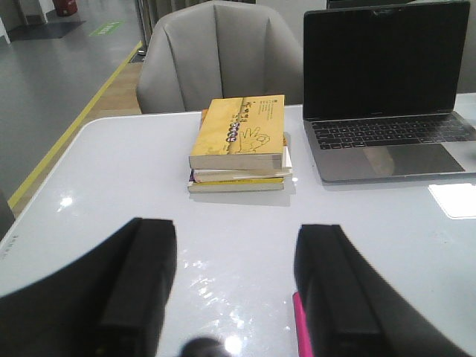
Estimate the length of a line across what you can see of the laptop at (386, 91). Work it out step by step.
Actual span ≈ 29.6 cm
Edge pixels: (304, 96), (456, 88)
Span in the image = sqrt((456 - 304)^2 + (96 - 88)^2) = 152 px
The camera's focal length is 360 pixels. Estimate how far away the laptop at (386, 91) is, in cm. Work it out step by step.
Distance = focal length * actual span / span in the image = 360 * 29.6 / 152 = 70.1 cm
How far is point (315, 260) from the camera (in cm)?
9.3
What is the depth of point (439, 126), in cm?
68.9
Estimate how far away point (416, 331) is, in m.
0.07
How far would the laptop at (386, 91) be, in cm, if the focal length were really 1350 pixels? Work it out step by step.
Distance = focal length * actual span / span in the image = 1350 * 29.6 / 152 = 262.9 cm
